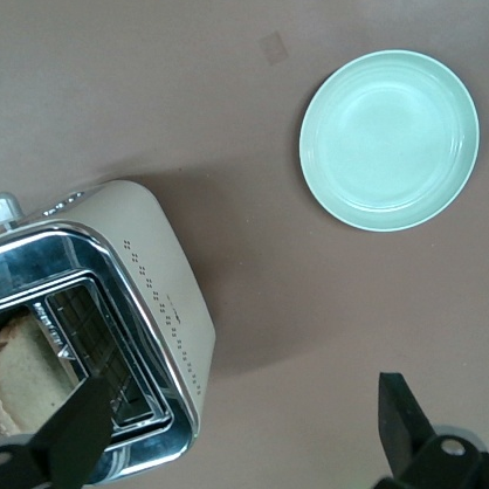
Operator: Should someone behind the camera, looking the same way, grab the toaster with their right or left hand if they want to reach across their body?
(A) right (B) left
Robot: A
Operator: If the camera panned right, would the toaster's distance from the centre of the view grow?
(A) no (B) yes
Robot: B
